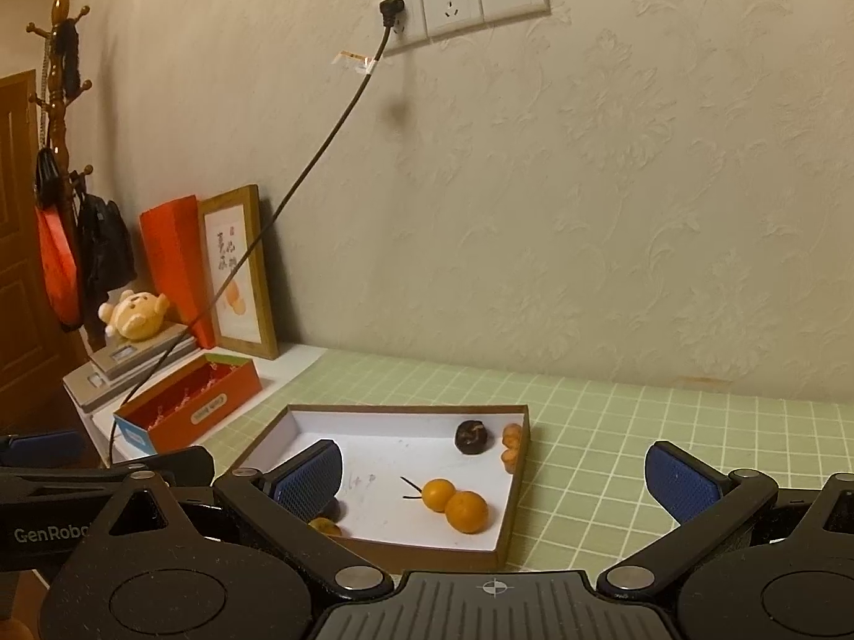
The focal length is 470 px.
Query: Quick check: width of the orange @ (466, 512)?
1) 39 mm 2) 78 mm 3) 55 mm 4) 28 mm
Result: 1) 39 mm
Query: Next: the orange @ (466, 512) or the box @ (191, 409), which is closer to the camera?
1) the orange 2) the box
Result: 1) the orange
